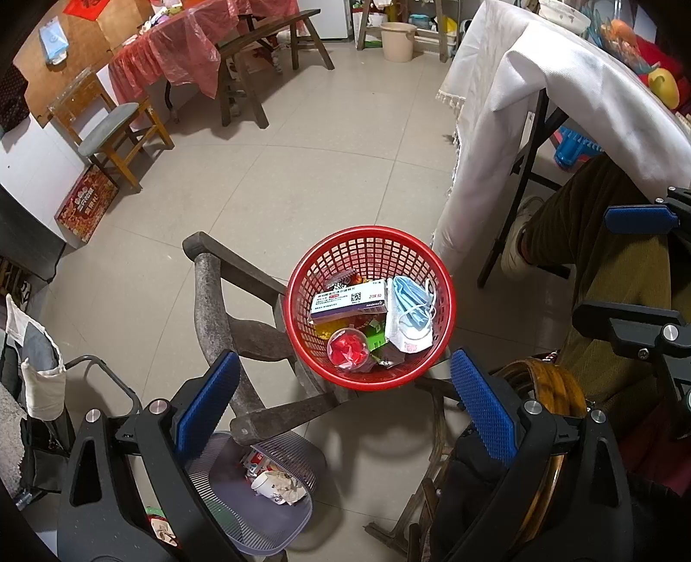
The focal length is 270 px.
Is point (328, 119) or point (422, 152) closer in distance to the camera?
point (422, 152)

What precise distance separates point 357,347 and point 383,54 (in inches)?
85.36

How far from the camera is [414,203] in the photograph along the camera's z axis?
89.5cm

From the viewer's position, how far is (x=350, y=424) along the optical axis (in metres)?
0.630

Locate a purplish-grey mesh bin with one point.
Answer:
(264,519)

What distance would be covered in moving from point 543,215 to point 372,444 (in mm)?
663

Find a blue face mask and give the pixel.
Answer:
[415,298]

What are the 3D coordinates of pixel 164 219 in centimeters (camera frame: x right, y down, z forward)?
(-82.5, -25.9, 98.2)

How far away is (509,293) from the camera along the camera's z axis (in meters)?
0.738

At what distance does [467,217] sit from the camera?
1.015 ft

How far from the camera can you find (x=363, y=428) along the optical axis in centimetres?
62.3

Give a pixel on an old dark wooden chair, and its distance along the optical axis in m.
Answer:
[216, 303], 0.255 m

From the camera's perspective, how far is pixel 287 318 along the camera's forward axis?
30.1 centimetres

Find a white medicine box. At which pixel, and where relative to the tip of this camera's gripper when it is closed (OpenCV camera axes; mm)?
[348,301], offset (2, -5, 201)

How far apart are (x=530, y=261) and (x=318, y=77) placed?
65.34 inches

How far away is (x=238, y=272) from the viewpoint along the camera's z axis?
347mm

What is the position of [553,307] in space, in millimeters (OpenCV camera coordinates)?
(707, 103, 704)

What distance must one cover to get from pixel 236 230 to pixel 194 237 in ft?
2.288

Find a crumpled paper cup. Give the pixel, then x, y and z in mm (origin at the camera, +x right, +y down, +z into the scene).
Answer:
(270, 482), at (-179, 485, 470)

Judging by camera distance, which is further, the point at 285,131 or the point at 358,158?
the point at 285,131

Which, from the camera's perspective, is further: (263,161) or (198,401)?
(263,161)

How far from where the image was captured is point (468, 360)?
90 millimetres

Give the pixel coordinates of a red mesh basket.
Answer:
(445, 311)
